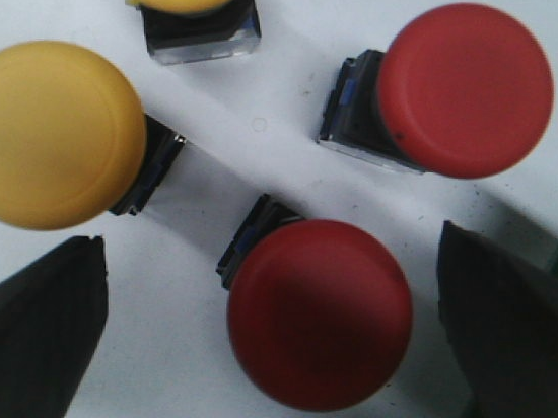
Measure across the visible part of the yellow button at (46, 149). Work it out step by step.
Physical size ≈ 3.7 cm
Endpoints: (46, 42), (46, 228)
Size in pixels = 228 - 42 = 186 px
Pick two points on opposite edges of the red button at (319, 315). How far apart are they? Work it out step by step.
Physical size ≈ 3.8 cm
Endpoints: (228, 315), (411, 315)
Size in pixels = 411 - 228 = 183 px
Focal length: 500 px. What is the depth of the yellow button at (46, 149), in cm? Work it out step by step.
Distance = focal length · physical size / size in pixels = 500 · 3.7 / 186 = 9.9 cm
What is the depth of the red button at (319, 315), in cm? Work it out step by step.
Distance = focal length · physical size / size in pixels = 500 · 3.8 / 183 = 10.4 cm
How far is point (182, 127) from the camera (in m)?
0.18
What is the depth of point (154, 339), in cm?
17.1
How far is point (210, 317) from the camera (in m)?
0.17
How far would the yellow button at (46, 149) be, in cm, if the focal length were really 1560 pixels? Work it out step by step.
Distance = focal length · physical size / size in pixels = 1560 · 3.7 / 186 = 31.0 cm
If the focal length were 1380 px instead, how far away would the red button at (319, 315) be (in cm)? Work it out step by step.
Distance = focal length · physical size / size in pixels = 1380 · 3.8 / 183 = 28.7 cm
